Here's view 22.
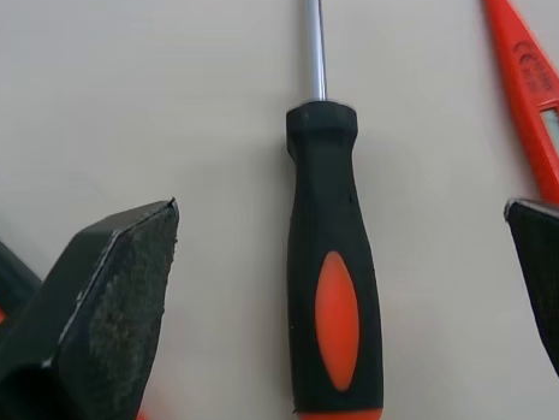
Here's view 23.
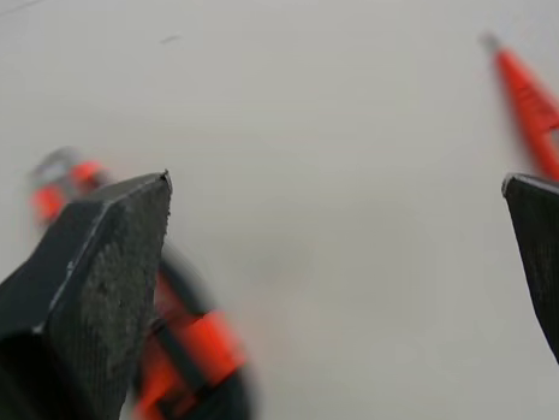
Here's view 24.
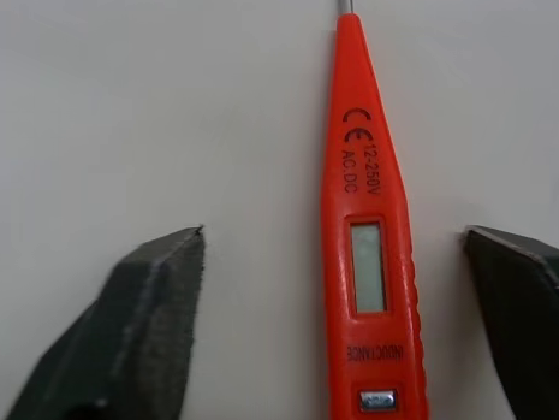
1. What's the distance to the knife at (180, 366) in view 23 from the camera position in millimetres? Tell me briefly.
Looks like 173 millimetres.
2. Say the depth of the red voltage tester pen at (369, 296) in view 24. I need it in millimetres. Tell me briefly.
Somewhere near 90 millimetres.
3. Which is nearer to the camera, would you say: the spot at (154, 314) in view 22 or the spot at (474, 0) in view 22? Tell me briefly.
The spot at (154, 314) in view 22, it seems.
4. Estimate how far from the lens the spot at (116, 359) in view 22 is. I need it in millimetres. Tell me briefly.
About 68 millimetres.
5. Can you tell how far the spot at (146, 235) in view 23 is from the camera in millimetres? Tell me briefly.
86 millimetres, roughly.
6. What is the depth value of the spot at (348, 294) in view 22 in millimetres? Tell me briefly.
I'd say 130 millimetres.
